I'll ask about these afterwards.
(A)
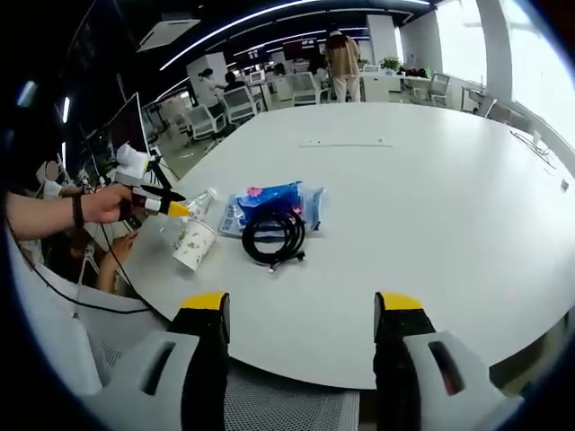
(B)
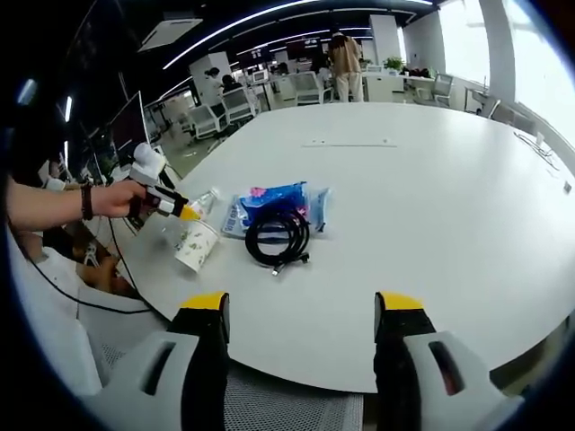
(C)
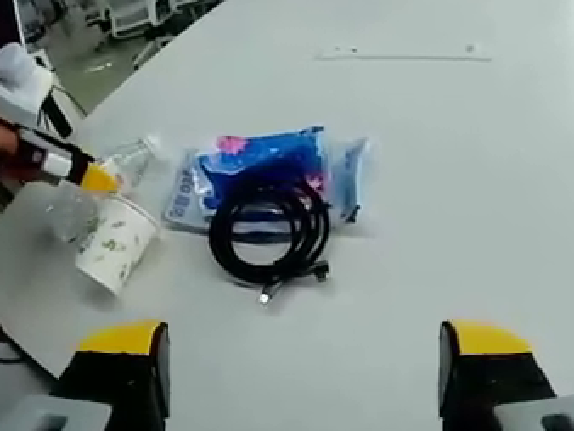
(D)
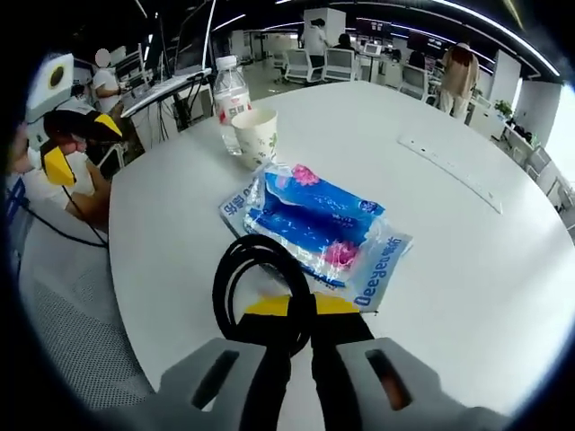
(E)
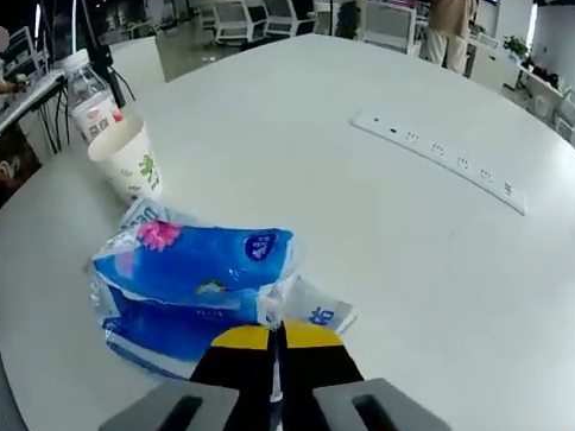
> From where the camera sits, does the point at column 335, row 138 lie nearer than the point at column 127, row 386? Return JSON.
{"answer": false}
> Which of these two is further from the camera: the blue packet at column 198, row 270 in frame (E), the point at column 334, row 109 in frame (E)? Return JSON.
{"answer": "point at column 334, row 109 in frame (E)"}
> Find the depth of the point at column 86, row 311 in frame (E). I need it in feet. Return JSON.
{"answer_ft": 0.5}
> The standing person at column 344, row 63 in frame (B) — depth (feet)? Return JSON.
{"answer_ft": 6.4}
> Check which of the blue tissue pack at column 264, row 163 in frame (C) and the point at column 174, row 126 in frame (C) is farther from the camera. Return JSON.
{"answer": "point at column 174, row 126 in frame (C)"}
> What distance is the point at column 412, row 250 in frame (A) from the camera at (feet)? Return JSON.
{"answer_ft": 0.8}
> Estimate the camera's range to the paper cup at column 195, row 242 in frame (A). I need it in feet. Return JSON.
{"answer_ft": 1.0}
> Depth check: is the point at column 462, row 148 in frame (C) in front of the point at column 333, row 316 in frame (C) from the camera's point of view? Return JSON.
{"answer": false}
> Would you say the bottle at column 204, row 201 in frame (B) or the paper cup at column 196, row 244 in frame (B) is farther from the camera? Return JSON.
{"answer": "bottle"}
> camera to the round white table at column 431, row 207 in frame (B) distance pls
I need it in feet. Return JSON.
{"answer_ft": 1.0}
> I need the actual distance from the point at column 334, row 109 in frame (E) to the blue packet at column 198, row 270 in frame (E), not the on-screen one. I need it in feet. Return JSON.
{"answer_ft": 1.1}
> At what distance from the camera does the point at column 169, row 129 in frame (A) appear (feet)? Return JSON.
{"answer_ft": 14.3}
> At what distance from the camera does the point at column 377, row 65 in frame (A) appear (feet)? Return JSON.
{"answer_ft": 13.0}
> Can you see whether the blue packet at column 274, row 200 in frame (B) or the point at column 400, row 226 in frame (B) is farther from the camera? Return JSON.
{"answer": "blue packet at column 274, row 200 in frame (B)"}
